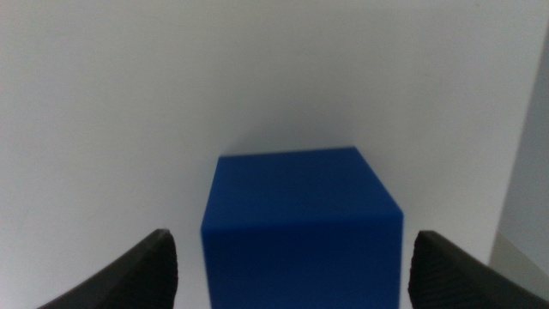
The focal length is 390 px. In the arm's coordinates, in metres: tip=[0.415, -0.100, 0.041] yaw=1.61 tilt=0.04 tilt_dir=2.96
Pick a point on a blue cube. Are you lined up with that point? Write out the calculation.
Blue cube: pixel (302, 223)
Spot straight below the gripper: (296, 257)
Offset right in the picture ≈ 0.001 m
Offset up in the picture ≈ 0.015 m
Picture right, in the arm's axes = (cos(yaw), sin(yaw)) = (cos(1.61), sin(1.61)) = (-0.039, 0.999)
Picture up, in the arm's axes = (-sin(yaw), cos(yaw)) = (-0.999, -0.039)
Move = offset right × picture right + offset up × picture up = 0.001 × (-0.039, 0.999) + 0.015 × (-0.999, -0.039) = (-0.015, 0.000) m
Target = tip + move = (0.415, -0.100) + (-0.015, 0.000) = (0.400, -0.100) m
Length of the move = √((-0.015)² + 0.000²) = 0.015 m
Lined up (within 0.02 m)? 0.015 < 0.02, so yes
